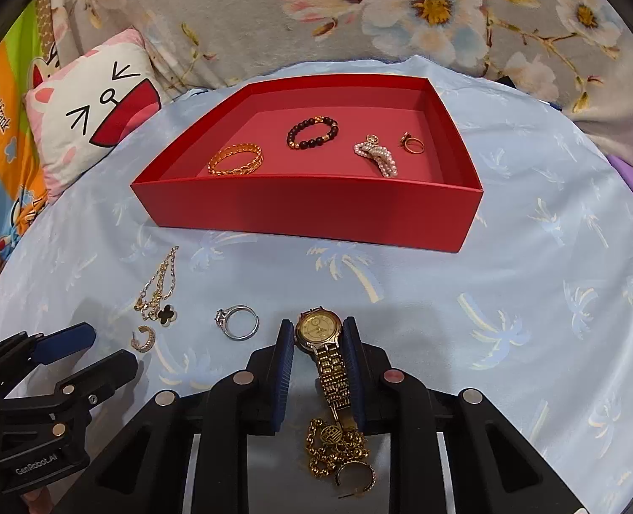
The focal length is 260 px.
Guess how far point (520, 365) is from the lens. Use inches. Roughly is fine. 4 in
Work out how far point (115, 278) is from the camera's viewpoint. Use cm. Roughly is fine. 17 cm
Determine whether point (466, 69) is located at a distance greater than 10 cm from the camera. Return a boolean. true
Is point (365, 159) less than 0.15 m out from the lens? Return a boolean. false
